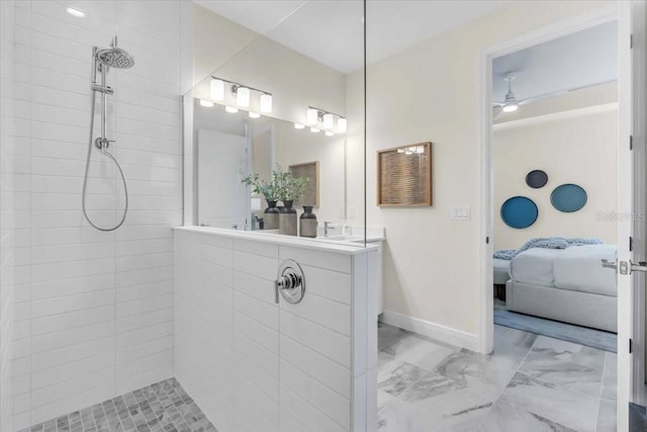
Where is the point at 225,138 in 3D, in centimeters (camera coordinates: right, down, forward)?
(-61, -49, 194)

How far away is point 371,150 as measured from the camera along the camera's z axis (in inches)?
114

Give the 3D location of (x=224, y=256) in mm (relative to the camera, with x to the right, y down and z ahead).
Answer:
(-494, 203, 1540)

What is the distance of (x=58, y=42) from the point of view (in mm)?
1716

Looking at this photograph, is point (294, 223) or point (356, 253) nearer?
point (356, 253)

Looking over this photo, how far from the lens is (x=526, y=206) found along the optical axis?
16.8 feet

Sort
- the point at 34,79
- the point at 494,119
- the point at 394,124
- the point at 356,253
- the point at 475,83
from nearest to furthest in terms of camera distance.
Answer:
the point at 356,253, the point at 34,79, the point at 475,83, the point at 394,124, the point at 494,119

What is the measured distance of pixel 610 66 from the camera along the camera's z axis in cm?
341

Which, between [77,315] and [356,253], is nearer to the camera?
[356,253]

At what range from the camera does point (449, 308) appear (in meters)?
2.60

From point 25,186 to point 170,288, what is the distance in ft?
3.19

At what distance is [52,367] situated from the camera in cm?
172

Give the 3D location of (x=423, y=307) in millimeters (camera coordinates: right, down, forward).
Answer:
(900, 823, 2779)

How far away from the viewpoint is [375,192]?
9.87ft

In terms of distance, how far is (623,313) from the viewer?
1.38 meters

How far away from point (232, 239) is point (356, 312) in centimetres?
79

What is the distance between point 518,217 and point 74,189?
231 inches

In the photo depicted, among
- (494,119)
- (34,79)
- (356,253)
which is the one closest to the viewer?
(356,253)

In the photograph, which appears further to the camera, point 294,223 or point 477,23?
point 477,23

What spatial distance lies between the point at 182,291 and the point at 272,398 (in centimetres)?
107

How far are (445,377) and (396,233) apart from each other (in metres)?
1.29

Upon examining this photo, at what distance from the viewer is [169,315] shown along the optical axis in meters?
2.12

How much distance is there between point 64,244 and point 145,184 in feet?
1.79
